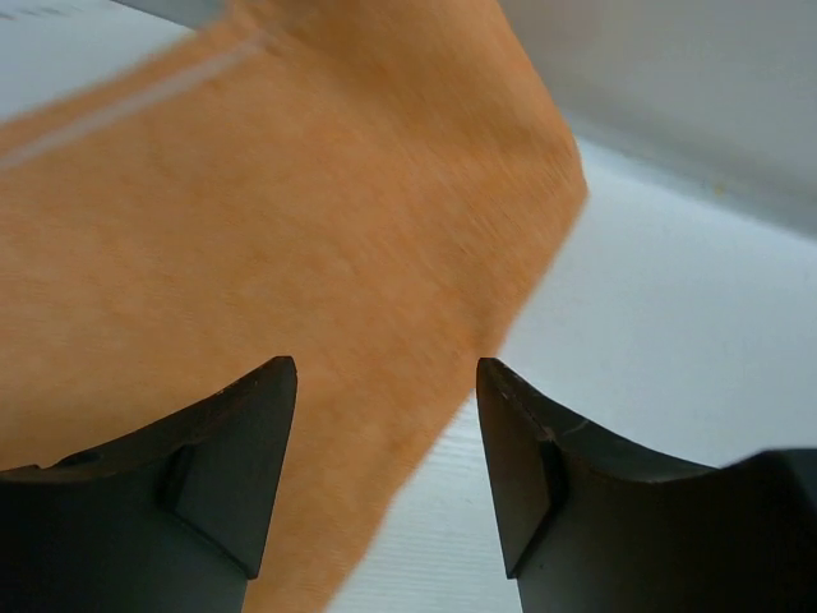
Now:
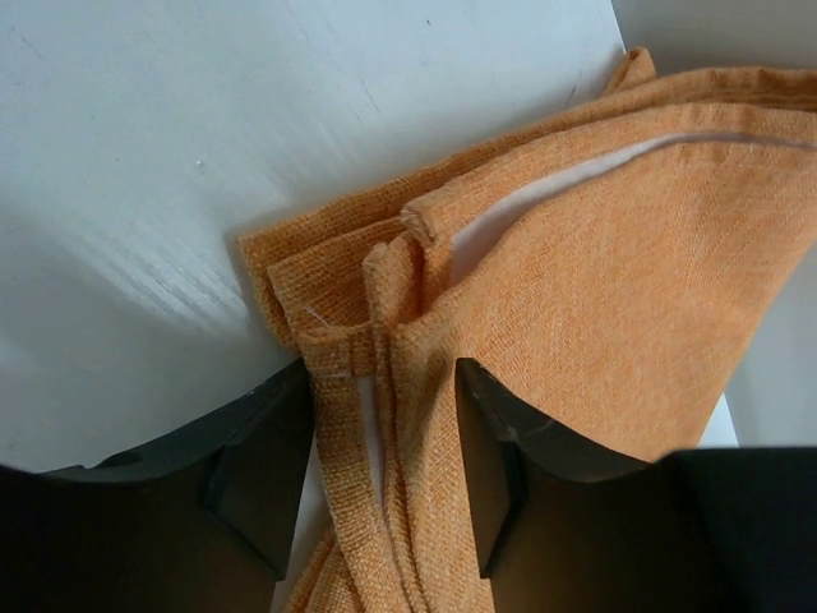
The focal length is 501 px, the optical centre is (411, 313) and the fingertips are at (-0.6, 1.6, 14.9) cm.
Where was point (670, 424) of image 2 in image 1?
[451, 313]
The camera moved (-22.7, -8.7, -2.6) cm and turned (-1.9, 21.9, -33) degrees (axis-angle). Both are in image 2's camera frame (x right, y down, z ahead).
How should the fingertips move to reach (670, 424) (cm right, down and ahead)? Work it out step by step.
Match in image 1: (451, 313)
Lens distortion: small
Without the rotation = (451, 313) rotated by (1.9, -21.9, 33) degrees = (264, 264)
Disparity in x = 264 - 670 = -406 px
Pixels from centre = 264 - 411 = -147 px
Depth = (focal length * move right - pixels from centre * move ahead) / disparity = (501 * (-22.7) - (-147) * (-2.6)) / (-406) = (-11372.7 - 382.2) / (-406) = -11754.9 / (-406) = 29.0 cm
Right of the camera ≈ 15.1 cm
Down from the camera ≈ 6.5 cm
Offset = (right, down, depth) - fingertips = (15.1, 6.5, 29.0) - (-0.6, 1.6, 14.9) = (15.7, 4.9, 14.1) cm
Between the fingers? no
